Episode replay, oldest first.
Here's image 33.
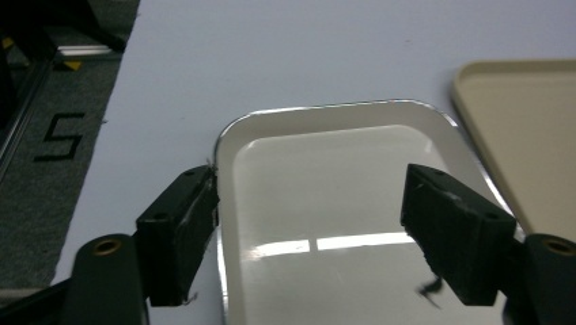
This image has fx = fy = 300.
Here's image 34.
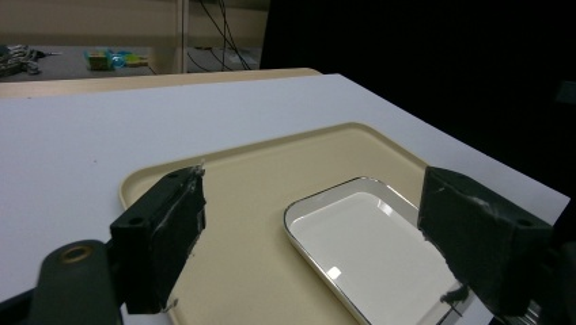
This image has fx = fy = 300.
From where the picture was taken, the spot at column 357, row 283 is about 257 millimetres away.
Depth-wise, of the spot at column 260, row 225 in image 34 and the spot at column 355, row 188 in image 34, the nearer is the spot at column 260, row 225 in image 34.
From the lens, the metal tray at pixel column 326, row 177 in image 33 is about 189 millimetres away.
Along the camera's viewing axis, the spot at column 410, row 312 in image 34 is 245 millimetres out.
